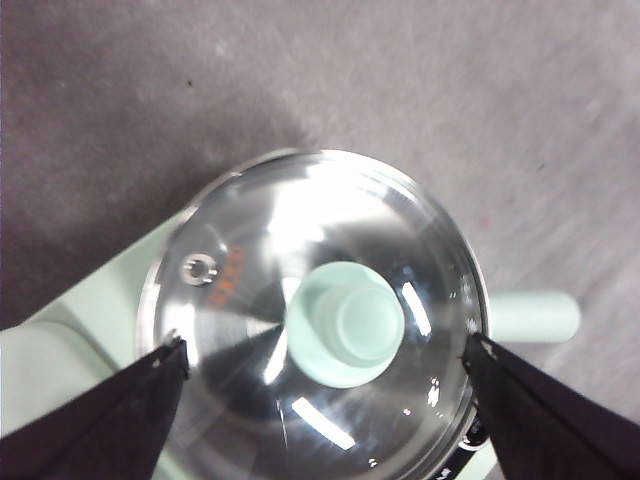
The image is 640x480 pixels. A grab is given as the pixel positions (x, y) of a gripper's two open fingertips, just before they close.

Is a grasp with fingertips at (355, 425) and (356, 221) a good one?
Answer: Yes

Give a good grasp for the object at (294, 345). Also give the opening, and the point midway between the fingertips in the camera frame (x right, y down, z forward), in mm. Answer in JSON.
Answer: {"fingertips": [[332, 231], [340, 418]], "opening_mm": 76, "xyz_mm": [4, 34, 184]}

